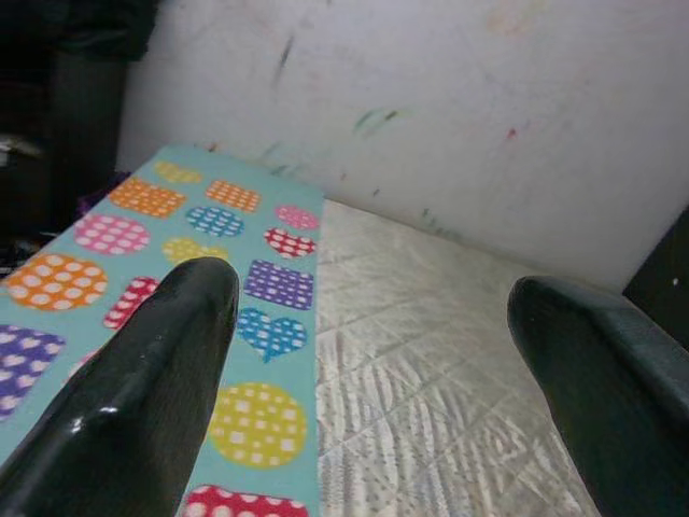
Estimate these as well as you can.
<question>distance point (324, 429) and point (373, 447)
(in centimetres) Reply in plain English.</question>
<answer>~6.9 cm</answer>
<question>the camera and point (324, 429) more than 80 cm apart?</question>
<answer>No.</answer>
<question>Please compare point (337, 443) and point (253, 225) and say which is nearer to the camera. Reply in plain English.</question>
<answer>It looks like point (337, 443) is nearer.</answer>
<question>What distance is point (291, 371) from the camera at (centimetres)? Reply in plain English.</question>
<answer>It's about 64.9 cm away.</answer>
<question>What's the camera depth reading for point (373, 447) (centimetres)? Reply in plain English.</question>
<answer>Roughly 57.9 cm from the viewpoint.</answer>
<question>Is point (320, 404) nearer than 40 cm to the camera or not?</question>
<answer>No.</answer>
